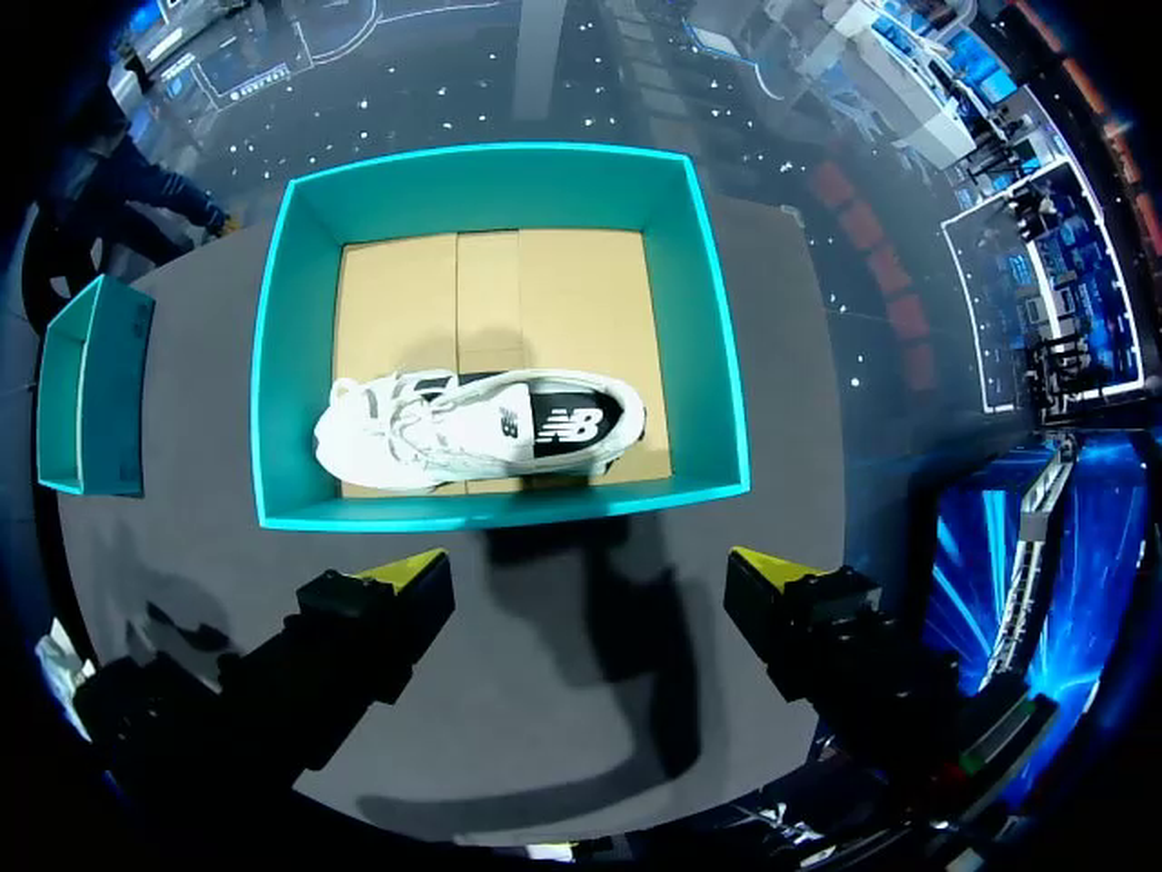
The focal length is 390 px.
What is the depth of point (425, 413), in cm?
27.3
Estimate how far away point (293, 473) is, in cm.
25.3
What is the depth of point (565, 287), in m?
0.394
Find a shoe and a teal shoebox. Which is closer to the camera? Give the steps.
Shoe: at (413, 431), depth ≈ 27.1 cm
Teal shoebox: at (505, 186), depth ≈ 30.8 cm
Comparison: 27.1 < 30.8
Closer to the camera: shoe
